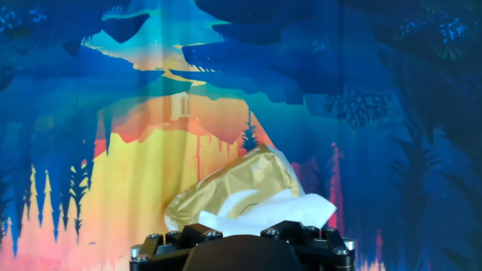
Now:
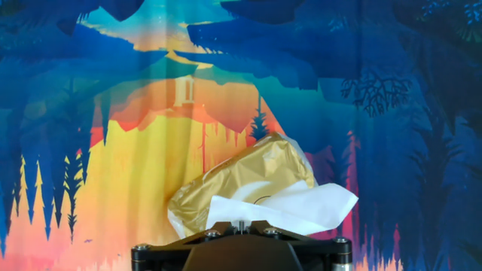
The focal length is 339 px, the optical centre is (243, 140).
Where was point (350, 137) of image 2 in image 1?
[334, 148]
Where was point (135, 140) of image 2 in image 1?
[135, 151]
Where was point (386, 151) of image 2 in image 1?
[368, 161]
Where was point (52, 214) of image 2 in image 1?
[59, 219]
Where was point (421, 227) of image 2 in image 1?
[401, 232]
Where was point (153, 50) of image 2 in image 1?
[150, 69]
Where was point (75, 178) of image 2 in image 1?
[81, 185]
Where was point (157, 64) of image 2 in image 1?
[154, 82]
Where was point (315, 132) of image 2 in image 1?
[301, 143]
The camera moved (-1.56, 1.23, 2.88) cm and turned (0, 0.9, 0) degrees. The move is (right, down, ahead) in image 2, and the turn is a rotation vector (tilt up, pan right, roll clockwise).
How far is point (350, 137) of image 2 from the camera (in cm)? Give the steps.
Match in image 1: (334, 148)
Lens distortion: small
Corrected for the turn = (334, 148) rotated by (0, -0.9, 0) degrees = (328, 148)
Shift in x = 328 - 350 = -22 px
Pixels from centre = 328 - 243 = 85 px
Depth = (focal length * move right - pixels from centre * move ahead) / shift = (339 * (-1.56) - 85 * 2.88) / (-22) = (-528.84 - 244.8) / (-22) = -773.64 / (-22) = 35.2 cm
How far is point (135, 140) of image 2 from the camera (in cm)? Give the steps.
Match in image 1: (135, 151)
Lens distortion: small
Corrected for the turn = (135, 151) rotated by (0, -0.9, 0) degrees = (129, 151)
Shift in y = 151 - 140 = 11 px
Pixels from centre = 151 - 140 = 11 px
Depth = (focal length * move down - pixels from centre * move ahead) / shift = (339 * 1.23 - 11 * 2.88) / 11 = (416.97 - 31.68) / 11 = 385.29 / 11 = 35.0 cm
